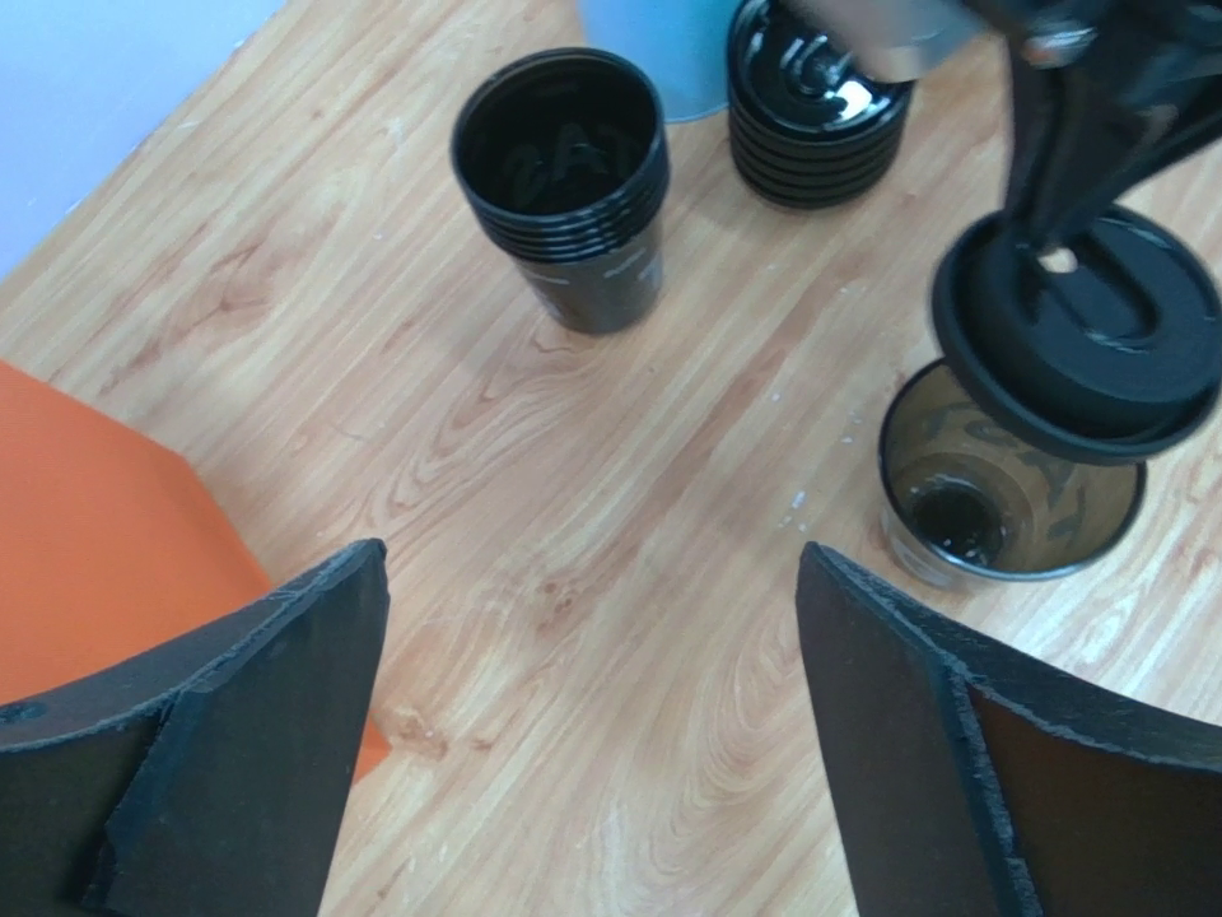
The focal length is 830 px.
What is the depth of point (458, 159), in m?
0.343
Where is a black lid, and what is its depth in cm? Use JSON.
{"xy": [1083, 345], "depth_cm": 22.7}
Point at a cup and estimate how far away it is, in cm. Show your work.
Pixel: (563, 170)
Edge pixels: (518, 60), (646, 315)
Span in the image = √((646 - 518)² + (315 - 60)²) = 285 px
Physical span ≈ 13.2 cm
Depth = focal length · physical span / span in the image = 830 · 13.2 / 285 = 38.4 cm
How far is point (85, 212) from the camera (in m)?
0.540
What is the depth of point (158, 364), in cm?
48.8
